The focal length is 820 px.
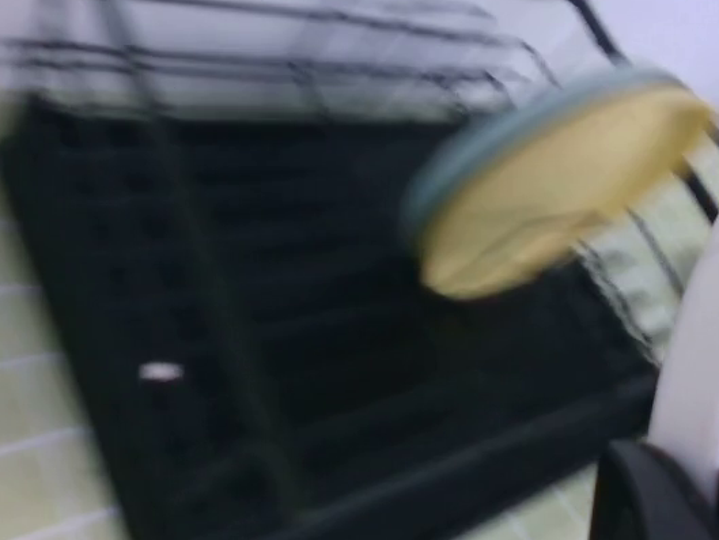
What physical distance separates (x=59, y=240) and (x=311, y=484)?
16.7 cm

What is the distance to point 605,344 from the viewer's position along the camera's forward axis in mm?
592

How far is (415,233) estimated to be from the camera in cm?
45.5

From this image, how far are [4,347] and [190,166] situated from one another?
0.512 ft

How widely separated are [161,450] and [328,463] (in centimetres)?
8.8

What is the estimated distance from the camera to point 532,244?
1.602ft

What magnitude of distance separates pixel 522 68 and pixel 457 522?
0.392m

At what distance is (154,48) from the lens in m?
0.468

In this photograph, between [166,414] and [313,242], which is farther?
[313,242]

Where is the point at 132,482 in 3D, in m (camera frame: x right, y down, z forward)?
(-0.097, 0.091, 0.347)

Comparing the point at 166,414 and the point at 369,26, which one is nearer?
the point at 166,414

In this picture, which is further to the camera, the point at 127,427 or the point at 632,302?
the point at 632,302

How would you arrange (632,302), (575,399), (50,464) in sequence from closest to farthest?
(50,464), (575,399), (632,302)

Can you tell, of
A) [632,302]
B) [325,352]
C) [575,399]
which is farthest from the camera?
[632,302]

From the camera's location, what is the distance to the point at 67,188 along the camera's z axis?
40.5 cm

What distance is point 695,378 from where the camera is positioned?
106 mm

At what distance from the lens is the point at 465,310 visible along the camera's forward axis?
531 millimetres

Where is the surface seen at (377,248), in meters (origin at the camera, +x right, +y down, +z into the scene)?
(0.011, -0.014, 0.520)

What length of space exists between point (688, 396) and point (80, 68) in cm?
40.2

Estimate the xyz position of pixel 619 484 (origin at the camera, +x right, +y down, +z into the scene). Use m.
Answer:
(0.032, 0.026, 0.101)

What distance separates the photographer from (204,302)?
42.2 centimetres

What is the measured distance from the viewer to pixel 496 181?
0.422 m

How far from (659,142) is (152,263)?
0.891 ft
